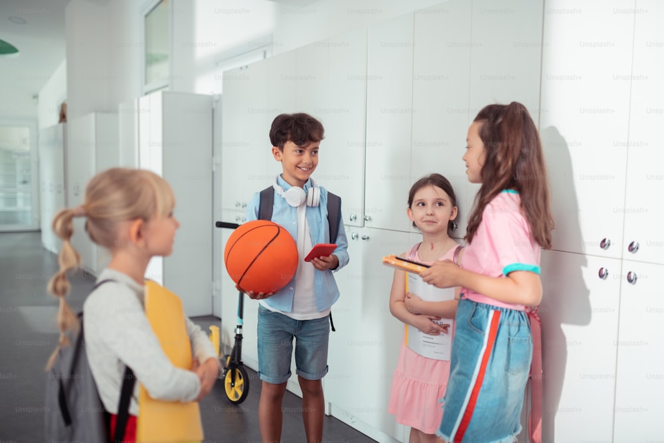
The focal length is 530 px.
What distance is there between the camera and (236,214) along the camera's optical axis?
374 cm

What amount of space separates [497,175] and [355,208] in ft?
3.79

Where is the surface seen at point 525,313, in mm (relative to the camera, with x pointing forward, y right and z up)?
(1645, 606, -289)

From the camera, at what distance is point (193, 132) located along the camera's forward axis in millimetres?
4910

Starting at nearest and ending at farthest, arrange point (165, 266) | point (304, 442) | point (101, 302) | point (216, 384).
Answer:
1. point (101, 302)
2. point (304, 442)
3. point (216, 384)
4. point (165, 266)

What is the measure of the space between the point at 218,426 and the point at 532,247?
1.97m

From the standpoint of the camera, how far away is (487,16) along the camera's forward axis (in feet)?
6.40

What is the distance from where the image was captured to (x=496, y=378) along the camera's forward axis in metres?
1.53

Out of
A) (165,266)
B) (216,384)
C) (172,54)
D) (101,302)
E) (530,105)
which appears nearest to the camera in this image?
(101,302)

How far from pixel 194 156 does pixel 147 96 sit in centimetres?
74

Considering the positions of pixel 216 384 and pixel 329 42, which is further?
pixel 216 384

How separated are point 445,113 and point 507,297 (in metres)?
0.93

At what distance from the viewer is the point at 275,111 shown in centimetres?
323

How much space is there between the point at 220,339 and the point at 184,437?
2880 millimetres

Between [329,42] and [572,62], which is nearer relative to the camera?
[572,62]

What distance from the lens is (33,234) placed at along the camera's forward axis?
12406 mm

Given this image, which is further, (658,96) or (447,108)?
(447,108)

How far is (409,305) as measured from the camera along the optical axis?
2082 millimetres

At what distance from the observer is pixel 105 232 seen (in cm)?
117

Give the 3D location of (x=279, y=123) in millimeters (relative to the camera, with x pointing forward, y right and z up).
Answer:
(2156, -217, 401)

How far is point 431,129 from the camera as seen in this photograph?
2.20 m

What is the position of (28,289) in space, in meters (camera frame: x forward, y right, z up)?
(6.21, -3.59, -0.81)

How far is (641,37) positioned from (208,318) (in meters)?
4.35
